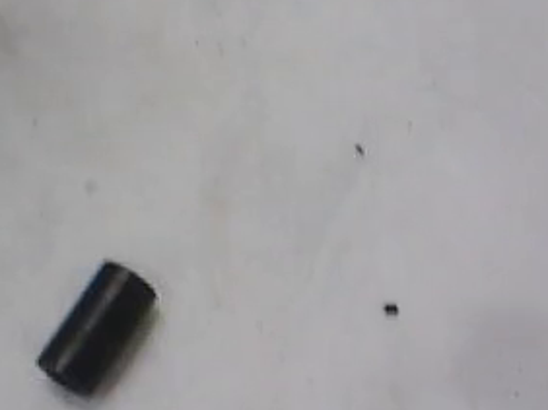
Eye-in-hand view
Give your best guess for how wide the sleeve is.
1.9 cm
I need the length of the sleeve.
3.7 cm
